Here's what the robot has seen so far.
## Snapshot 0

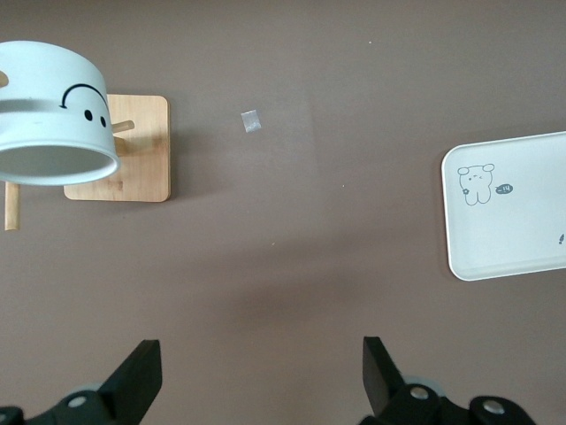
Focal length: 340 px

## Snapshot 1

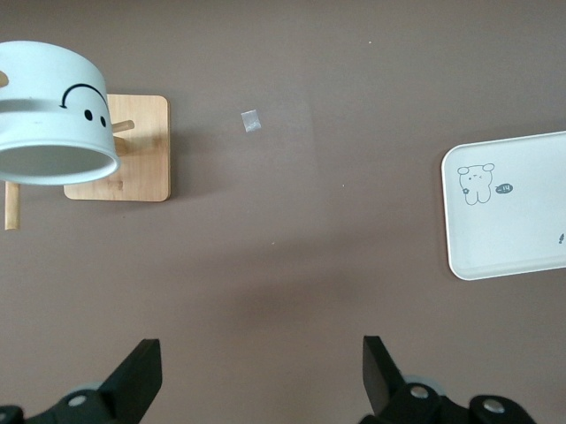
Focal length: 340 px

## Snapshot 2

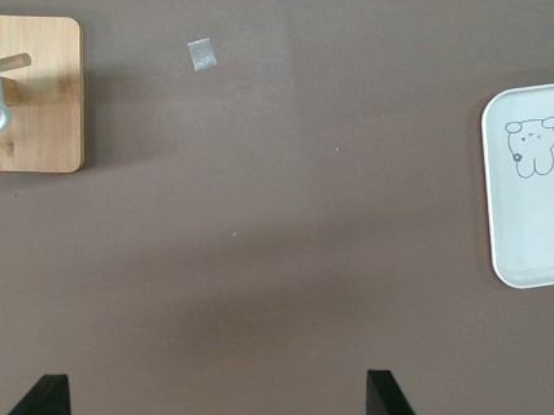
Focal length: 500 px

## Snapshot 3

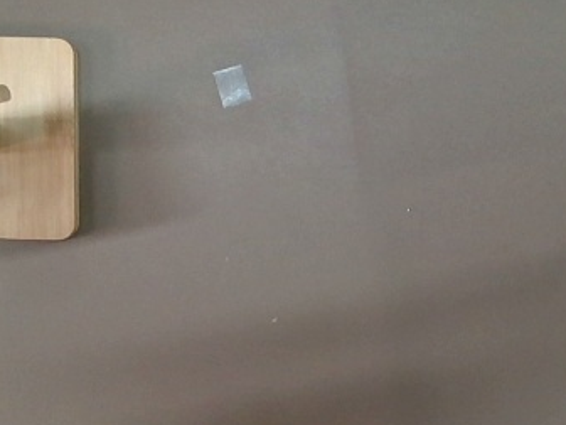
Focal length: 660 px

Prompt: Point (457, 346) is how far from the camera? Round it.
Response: 0.54 metres

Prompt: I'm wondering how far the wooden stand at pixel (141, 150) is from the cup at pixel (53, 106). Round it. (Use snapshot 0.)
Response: 0.28 metres

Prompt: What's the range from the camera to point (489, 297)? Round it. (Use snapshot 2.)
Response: 0.58 metres

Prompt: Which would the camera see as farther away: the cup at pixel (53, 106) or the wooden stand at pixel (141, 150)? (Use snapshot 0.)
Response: the wooden stand

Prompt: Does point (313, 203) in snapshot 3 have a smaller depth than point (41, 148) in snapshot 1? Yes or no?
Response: no

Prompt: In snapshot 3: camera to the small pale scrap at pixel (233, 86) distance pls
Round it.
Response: 0.54 metres

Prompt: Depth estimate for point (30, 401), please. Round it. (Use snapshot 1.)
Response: 0.57 metres

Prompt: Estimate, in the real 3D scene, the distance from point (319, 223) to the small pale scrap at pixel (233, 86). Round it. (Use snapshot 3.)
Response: 0.13 metres

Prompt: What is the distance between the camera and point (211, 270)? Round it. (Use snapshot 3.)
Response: 0.54 metres

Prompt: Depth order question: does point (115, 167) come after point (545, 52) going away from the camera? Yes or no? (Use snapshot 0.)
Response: no

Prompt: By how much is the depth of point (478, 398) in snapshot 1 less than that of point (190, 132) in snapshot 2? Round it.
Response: 0.43 metres

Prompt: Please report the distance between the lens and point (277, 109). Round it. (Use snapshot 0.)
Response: 0.53 metres

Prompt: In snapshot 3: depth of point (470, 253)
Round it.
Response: 0.54 metres

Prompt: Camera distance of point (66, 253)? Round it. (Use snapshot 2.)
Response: 0.54 metres

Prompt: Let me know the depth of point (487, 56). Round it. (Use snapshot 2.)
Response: 0.54 metres

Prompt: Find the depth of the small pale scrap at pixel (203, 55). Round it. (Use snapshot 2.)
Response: 0.52 metres

